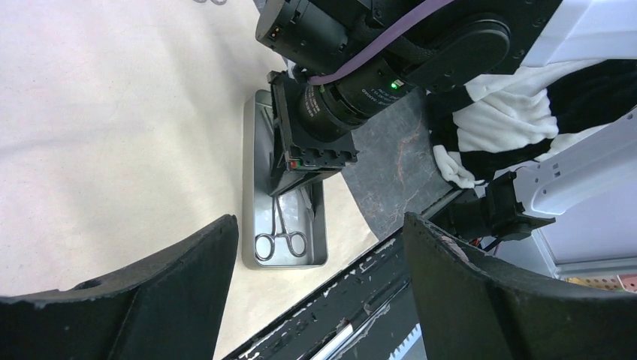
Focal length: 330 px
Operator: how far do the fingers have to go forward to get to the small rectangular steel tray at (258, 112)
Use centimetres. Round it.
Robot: The small rectangular steel tray at (258, 112): 23cm.
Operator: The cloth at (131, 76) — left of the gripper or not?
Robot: yes
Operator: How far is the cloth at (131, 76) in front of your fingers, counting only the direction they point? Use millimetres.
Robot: The cloth at (131, 76) is 202mm ahead.
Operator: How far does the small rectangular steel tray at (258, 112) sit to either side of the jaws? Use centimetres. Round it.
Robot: Best guess: 7cm left.
